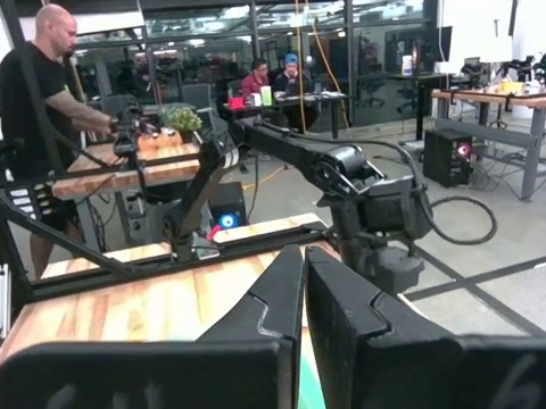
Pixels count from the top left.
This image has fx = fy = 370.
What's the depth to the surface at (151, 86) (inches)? Approx. 172.0 in.
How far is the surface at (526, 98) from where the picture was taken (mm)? Approx. 2917 mm.
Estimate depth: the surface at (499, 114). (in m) Approx. 3.439 m.
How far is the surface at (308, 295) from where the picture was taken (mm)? Approx. 95 mm.
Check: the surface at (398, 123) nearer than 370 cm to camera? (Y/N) N.
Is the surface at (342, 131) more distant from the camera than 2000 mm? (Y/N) Y.
